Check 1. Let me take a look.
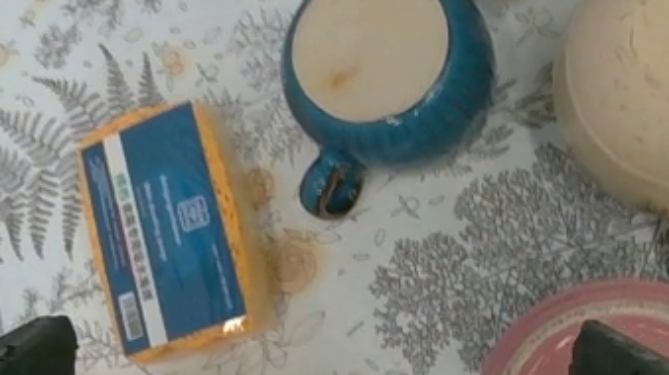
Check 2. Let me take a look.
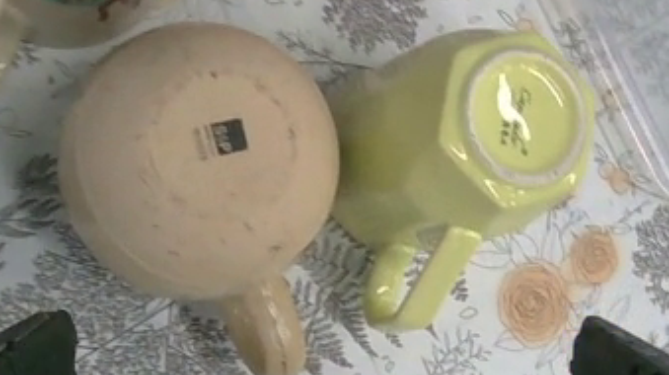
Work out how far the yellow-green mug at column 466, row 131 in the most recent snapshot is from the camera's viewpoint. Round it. around 28 centimetres
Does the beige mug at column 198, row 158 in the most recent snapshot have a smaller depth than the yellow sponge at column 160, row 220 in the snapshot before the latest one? yes
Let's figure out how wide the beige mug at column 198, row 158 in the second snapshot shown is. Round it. around 9 centimetres
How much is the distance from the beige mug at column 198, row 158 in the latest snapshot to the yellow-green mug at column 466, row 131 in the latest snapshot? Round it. around 9 centimetres
